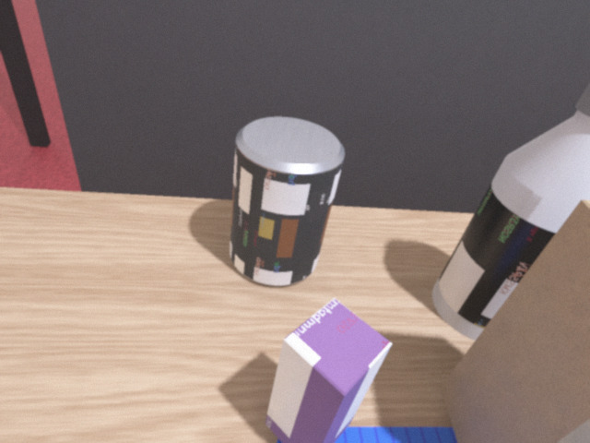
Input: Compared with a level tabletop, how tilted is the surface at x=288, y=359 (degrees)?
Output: 90
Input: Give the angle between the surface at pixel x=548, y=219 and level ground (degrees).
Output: 90
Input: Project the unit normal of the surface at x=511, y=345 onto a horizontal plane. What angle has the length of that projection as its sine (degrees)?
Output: 90
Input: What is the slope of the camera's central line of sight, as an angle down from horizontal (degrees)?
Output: 38
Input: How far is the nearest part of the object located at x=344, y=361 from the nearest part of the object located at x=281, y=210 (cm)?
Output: 7.9
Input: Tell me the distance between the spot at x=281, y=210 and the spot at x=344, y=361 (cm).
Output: 11.4
